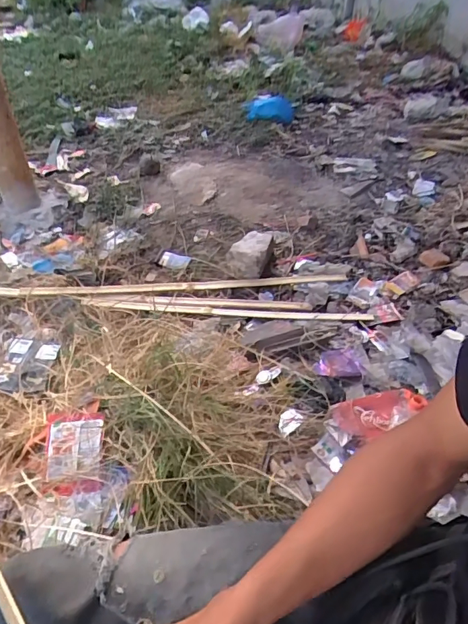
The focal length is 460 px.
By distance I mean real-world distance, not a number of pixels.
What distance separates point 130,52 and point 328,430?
2104mm

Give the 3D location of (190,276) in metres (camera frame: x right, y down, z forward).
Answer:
(-0.122, -0.101, 1.293)

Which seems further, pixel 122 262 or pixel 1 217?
pixel 1 217

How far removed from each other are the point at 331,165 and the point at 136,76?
3.407 feet

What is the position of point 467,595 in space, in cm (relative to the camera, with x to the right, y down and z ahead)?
(18.9, 23.0, 37.4)

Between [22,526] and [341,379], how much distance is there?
69.0 cm

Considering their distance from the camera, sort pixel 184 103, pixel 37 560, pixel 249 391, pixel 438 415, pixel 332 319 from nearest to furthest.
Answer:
pixel 438 415 < pixel 37 560 < pixel 249 391 < pixel 332 319 < pixel 184 103

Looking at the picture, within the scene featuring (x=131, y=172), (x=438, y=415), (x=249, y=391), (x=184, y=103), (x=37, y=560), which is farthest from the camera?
(x=184, y=103)

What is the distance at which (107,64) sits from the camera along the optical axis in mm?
2216

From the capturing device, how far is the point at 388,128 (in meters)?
1.90

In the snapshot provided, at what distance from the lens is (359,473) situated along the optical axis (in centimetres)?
43.1

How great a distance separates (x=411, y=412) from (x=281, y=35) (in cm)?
206.0

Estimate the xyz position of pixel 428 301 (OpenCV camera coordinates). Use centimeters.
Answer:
(54.0, -2.9, 128.1)

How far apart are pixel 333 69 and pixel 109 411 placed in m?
2.05

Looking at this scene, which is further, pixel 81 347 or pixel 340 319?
pixel 340 319

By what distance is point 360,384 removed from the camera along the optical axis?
41.47 inches

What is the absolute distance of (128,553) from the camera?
533 millimetres

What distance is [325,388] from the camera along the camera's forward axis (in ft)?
3.24

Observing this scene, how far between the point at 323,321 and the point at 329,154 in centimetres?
84.2

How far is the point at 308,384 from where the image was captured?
38.07 inches

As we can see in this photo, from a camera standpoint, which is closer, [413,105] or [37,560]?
[37,560]

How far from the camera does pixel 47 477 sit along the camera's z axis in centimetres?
83.9

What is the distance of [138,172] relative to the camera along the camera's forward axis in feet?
5.35
